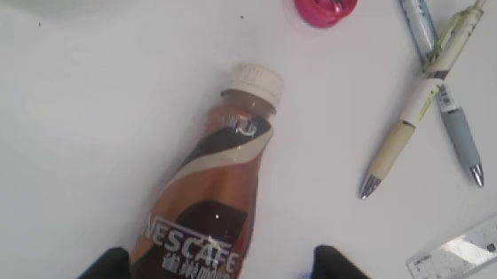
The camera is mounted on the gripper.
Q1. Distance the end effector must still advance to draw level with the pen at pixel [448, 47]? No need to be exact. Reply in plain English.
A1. Estimated 18 cm.

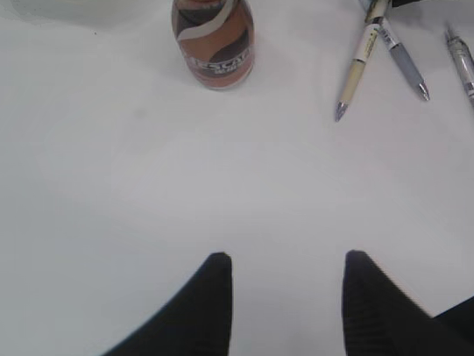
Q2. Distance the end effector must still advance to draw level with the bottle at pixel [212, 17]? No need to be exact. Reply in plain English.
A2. Estimated 18 cm.

